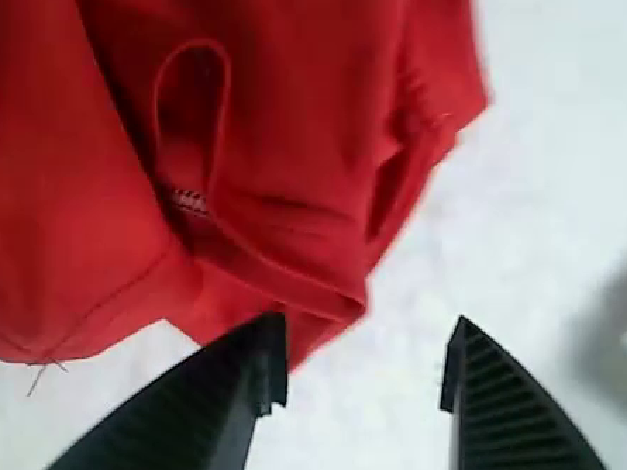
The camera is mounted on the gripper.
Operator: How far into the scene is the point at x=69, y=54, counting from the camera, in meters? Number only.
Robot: 0.141
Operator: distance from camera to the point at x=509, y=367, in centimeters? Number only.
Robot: 11.3
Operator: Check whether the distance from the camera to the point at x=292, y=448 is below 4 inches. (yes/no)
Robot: no
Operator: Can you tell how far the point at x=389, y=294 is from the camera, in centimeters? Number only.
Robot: 19.6
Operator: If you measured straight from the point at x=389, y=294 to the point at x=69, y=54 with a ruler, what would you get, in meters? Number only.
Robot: 0.111
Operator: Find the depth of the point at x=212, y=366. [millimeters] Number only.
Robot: 115
